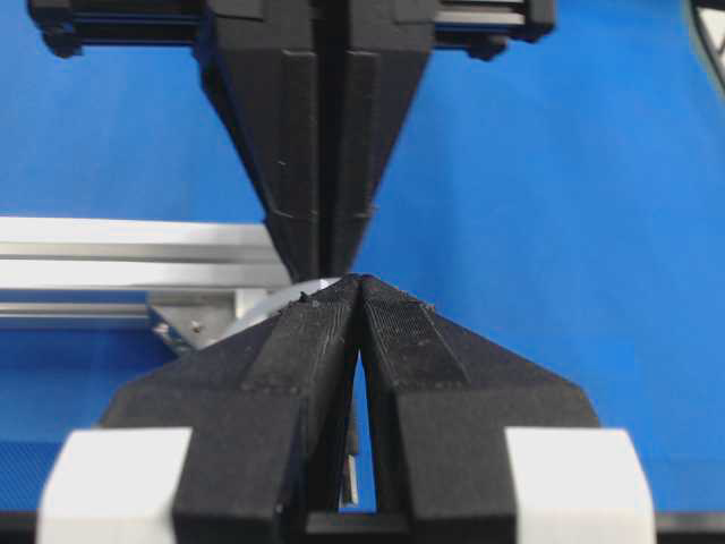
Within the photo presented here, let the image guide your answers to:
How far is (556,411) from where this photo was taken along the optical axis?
7.2 centimetres

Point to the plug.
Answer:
[349,482]

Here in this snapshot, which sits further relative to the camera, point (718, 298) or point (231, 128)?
point (718, 298)

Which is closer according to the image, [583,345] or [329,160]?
[329,160]

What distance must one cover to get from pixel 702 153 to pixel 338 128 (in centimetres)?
26.5

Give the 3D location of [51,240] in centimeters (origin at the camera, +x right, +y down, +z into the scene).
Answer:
(-10.5, -0.9, 25.2)

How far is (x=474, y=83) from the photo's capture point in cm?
38.3

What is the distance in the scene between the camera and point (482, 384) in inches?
3.14

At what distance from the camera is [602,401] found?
0.283 meters

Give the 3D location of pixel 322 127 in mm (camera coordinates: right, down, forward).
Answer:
(-8, -40, 204)

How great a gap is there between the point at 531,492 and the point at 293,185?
14.5cm

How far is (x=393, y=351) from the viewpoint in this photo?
9.4 centimetres

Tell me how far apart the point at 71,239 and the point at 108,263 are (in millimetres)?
17

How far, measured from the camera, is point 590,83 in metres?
0.400

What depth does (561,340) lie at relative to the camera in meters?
0.296

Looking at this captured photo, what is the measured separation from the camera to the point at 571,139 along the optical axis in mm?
369

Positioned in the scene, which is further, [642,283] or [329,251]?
[642,283]
